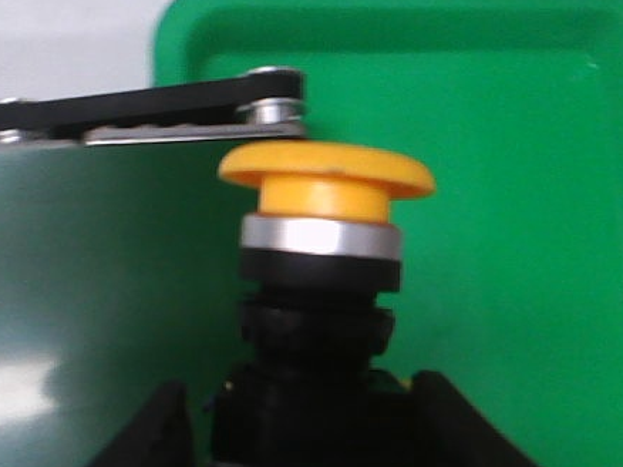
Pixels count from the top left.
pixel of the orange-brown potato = no orange-brown potato visible
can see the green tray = yes
